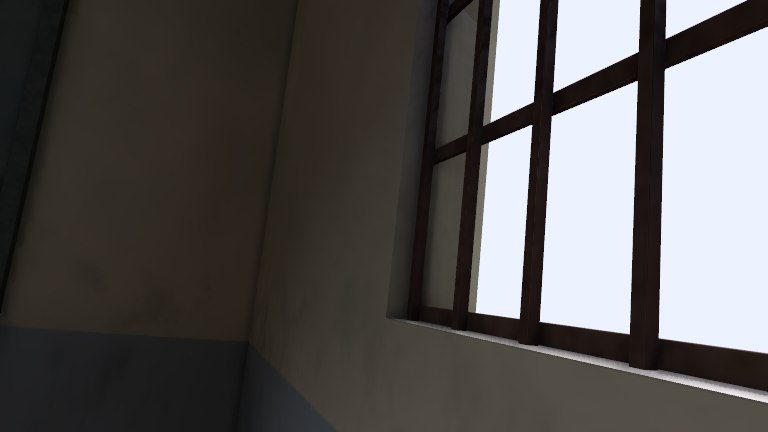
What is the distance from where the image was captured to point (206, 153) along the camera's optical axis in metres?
1.90

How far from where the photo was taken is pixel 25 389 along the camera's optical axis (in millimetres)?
1618

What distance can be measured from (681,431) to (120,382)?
1.84 meters

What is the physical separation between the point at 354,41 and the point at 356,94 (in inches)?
6.45

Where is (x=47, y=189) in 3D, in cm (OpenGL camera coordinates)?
(-113.6, 8.9, -169.7)

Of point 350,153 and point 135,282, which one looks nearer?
point 350,153

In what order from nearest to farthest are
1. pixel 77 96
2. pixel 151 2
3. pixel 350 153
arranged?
pixel 350 153
pixel 77 96
pixel 151 2

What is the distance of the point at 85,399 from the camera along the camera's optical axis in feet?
5.50

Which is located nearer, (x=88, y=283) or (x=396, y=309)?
(x=396, y=309)

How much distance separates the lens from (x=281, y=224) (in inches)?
64.55

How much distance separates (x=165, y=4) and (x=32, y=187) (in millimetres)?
817

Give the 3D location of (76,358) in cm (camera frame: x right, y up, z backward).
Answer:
(-102.7, -47.6, -167.9)

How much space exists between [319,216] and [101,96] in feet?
3.70

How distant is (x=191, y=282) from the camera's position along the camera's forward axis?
183.7 centimetres

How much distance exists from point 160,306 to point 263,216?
0.49m

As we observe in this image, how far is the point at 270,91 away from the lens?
202.0 cm

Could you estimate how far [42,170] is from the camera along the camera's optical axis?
1697mm

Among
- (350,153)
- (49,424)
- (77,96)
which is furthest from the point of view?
(77,96)

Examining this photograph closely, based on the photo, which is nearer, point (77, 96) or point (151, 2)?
point (77, 96)

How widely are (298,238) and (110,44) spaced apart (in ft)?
3.66

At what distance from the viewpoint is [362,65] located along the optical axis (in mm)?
1045

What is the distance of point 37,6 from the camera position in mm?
1706

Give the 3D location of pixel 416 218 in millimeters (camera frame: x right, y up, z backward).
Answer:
(49, -4, -752)
